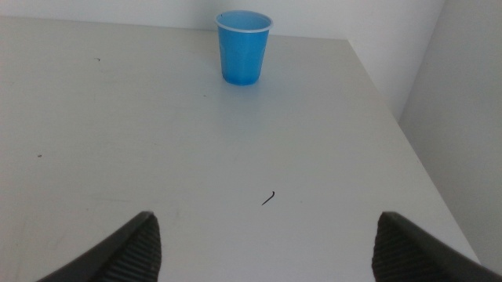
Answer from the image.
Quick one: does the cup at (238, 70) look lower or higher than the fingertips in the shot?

higher

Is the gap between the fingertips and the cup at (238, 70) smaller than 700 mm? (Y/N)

Y

